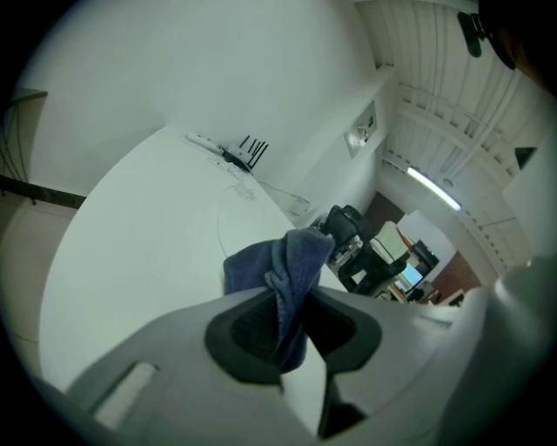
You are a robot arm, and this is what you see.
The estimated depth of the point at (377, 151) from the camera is 2.16 metres.
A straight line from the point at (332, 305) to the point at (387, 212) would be 5.07 metres long.
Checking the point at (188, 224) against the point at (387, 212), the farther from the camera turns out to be the point at (387, 212).
